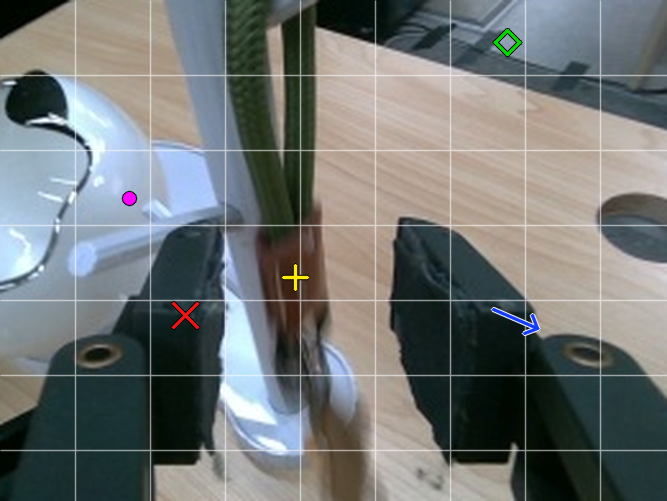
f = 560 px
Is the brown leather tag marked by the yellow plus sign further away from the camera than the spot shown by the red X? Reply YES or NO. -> YES
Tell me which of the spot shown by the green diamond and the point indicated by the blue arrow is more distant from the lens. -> the spot shown by the green diamond
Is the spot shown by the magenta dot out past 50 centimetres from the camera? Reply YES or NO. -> NO
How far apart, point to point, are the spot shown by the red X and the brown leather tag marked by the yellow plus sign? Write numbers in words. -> six centimetres
